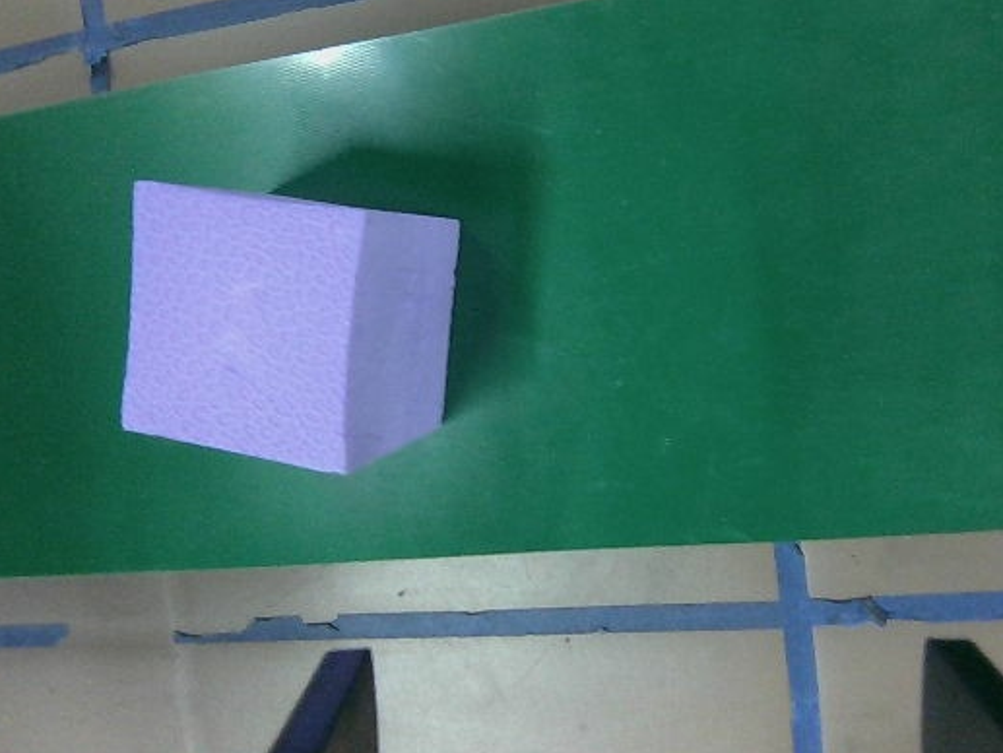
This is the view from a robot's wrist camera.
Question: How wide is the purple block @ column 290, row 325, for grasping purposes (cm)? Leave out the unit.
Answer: 8.1

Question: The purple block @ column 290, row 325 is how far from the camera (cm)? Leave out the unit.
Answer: 20.3

